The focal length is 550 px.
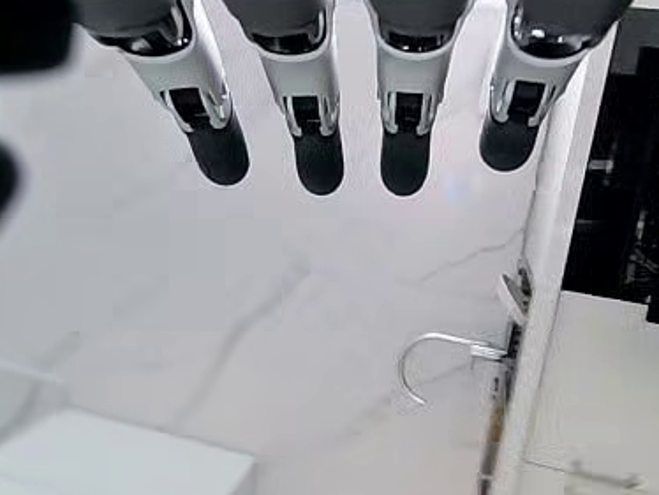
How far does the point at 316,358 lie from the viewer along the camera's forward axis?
1.087 m

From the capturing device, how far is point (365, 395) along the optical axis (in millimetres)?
1080

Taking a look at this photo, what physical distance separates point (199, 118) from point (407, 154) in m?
0.060

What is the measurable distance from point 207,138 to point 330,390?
100.0 cm

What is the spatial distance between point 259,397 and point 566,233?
0.672 m

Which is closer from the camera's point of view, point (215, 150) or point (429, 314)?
point (215, 150)

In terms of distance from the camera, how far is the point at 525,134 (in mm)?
151

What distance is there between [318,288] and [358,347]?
0.452ft

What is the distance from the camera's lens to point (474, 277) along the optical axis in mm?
973

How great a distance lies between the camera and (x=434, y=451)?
1069mm

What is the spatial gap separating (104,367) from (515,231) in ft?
2.850

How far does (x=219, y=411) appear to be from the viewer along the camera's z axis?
1165 mm

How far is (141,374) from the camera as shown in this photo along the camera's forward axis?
1187mm

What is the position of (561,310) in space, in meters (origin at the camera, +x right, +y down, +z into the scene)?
(0.355, 0.097, 0.836)

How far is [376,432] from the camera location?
1092mm

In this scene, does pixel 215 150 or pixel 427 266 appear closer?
pixel 215 150

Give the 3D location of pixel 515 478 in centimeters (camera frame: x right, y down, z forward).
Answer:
(30.6, 37.8, 91.7)

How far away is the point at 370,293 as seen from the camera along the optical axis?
40.43 inches

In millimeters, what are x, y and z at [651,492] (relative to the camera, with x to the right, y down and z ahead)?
(507, 385, 867)

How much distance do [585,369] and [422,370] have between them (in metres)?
0.296
